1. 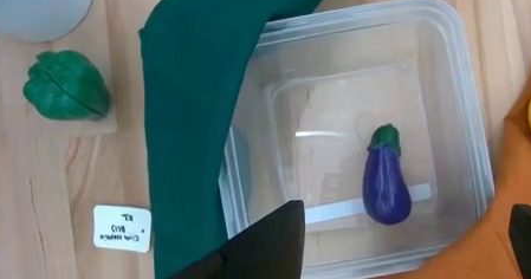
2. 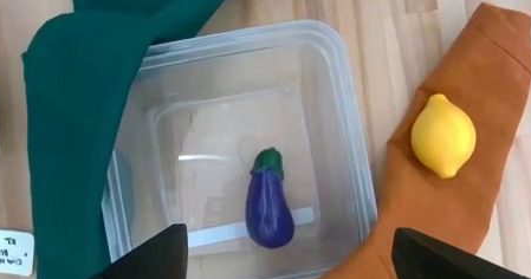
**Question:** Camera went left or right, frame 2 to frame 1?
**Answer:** Left

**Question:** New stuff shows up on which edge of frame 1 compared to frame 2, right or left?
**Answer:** Left

